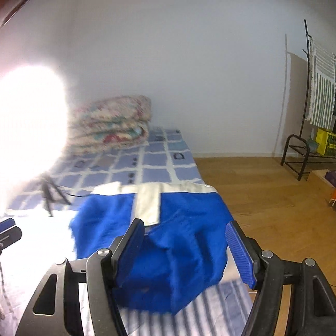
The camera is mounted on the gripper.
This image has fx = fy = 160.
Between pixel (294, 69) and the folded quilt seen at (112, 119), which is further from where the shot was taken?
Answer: Pixel (294, 69)
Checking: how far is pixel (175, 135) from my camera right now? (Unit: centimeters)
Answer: About 119.2 cm
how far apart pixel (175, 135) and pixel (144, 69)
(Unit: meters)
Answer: About 0.650 m
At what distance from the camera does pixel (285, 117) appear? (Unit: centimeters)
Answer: About 139.0 cm
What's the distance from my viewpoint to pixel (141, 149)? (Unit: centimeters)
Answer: About 94.2 cm
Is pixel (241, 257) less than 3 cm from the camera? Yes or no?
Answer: No
